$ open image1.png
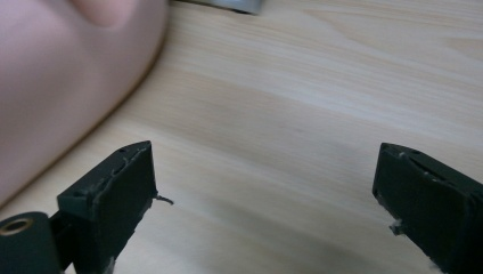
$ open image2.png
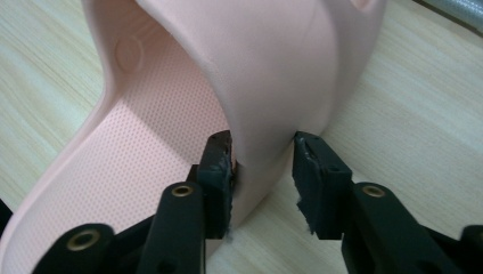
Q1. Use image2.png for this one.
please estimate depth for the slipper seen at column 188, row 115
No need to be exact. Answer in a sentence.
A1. The slipper seen at column 188, row 115 has a depth from the camera of 0.15 m.

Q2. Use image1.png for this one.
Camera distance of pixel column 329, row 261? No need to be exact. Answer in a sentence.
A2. Relative to the camera, pixel column 329, row 261 sits at a depth of 0.11 m.

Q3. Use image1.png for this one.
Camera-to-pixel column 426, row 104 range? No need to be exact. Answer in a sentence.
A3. The estimated depth of pixel column 426, row 104 from the camera is 0.14 m.

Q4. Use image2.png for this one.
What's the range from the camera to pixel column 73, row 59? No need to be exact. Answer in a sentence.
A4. The estimated depth of pixel column 73, row 59 from the camera is 0.17 m.

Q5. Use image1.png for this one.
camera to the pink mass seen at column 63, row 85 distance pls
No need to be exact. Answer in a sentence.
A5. The range from the camera to the pink mass seen at column 63, row 85 is 0.13 m.

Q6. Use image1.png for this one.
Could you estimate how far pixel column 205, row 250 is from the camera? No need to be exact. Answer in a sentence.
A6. Pixel column 205, row 250 lies at roughly 0.13 m from the camera.

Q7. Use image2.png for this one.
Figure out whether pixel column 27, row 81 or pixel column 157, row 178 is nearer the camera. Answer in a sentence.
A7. For pixel column 157, row 178 versus pixel column 27, row 81, closer to the camera is pixel column 157, row 178.

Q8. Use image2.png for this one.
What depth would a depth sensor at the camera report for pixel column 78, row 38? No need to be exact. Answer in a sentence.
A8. The estimated depth of pixel column 78, row 38 from the camera is 0.17 m.

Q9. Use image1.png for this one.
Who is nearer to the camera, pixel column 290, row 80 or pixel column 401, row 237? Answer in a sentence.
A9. The nearer to the camera, of pixel column 290, row 80 and pixel column 401, row 237, is pixel column 401, row 237.

